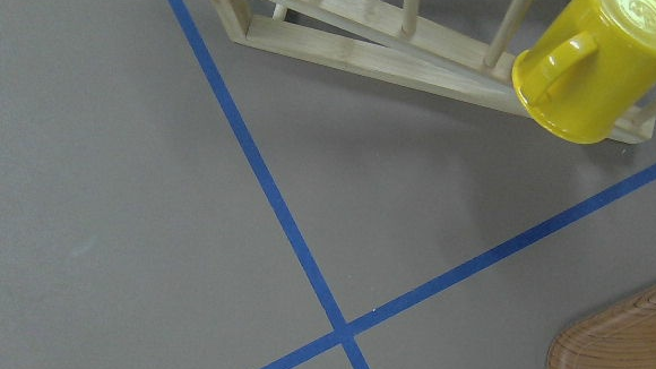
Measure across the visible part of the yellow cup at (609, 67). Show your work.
Real size ≈ 6.5 cm
Endpoints: (556, 18), (640, 97)
Size in the image = √((640 - 556)² + (97 - 18)²) = 115 px
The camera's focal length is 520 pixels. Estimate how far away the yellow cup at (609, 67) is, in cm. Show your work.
Distance from the camera = focal length × real size / size in the image = 520 × 6.5 / 115 = 29.4 cm
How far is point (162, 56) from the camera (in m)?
0.394
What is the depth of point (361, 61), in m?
0.376
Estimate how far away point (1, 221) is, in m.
0.387
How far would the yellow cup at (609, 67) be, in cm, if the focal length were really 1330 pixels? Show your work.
Distance from the camera = focal length × real size / size in the image = 1330 × 6.5 / 115 = 75.2 cm
